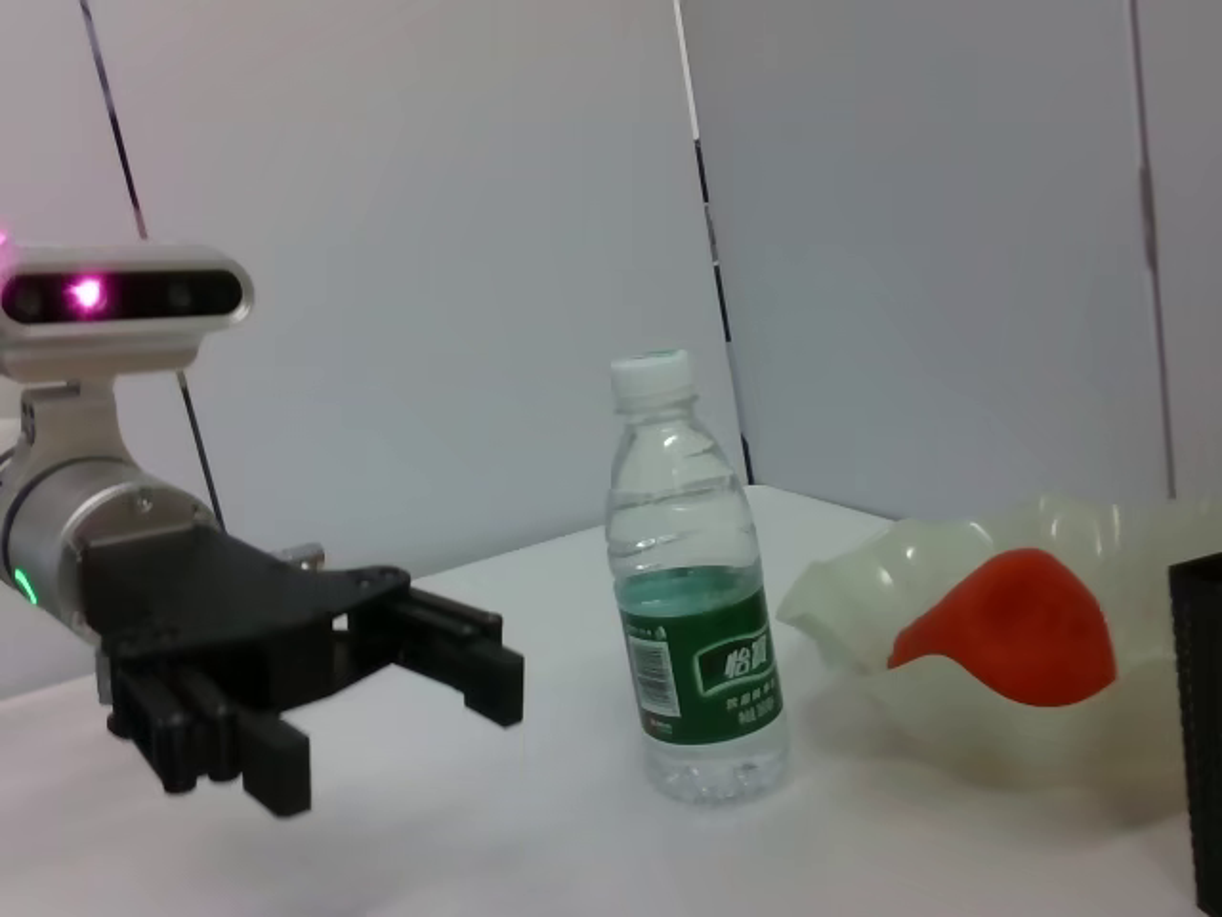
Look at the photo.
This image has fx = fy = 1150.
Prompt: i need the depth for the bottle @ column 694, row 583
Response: 44.2 centimeters

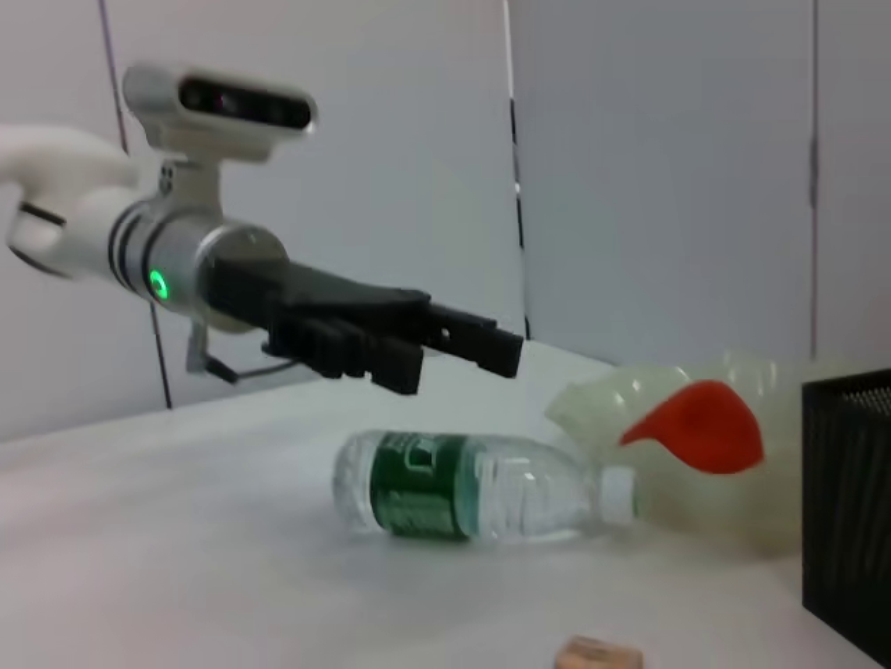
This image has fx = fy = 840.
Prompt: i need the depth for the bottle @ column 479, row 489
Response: 47.1 centimeters

